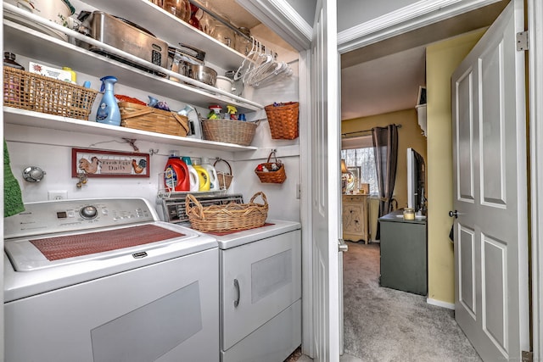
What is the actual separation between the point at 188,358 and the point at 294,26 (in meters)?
1.78

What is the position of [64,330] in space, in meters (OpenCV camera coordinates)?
(-0.58, 0.42, 0.71)

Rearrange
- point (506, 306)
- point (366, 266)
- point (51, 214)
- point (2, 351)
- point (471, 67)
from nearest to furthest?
point (2, 351) → point (51, 214) → point (506, 306) → point (471, 67) → point (366, 266)

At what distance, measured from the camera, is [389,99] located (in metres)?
4.05

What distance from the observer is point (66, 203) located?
3.95ft

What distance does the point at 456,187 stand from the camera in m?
2.00

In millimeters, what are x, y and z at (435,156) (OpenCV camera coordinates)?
(1542, -231, 2369)

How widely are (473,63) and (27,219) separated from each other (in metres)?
2.65

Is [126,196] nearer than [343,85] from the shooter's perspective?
Yes

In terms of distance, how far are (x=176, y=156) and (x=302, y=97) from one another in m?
0.96

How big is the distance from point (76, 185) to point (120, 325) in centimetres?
85

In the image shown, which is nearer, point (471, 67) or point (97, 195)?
point (97, 195)

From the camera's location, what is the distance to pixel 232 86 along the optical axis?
196 centimetres

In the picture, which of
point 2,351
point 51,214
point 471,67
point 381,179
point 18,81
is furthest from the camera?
point 381,179

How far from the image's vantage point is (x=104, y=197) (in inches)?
55.6

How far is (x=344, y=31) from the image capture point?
66.4 inches

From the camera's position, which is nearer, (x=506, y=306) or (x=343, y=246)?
(x=343, y=246)

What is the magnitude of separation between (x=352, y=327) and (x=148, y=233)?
1745 millimetres

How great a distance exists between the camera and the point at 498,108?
1389 mm

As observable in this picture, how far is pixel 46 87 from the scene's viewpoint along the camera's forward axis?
100 centimetres

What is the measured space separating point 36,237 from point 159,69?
3.10 feet

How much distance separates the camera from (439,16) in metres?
1.43

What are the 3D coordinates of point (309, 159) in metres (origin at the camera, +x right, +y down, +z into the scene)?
(0.26, -0.14, 1.71)
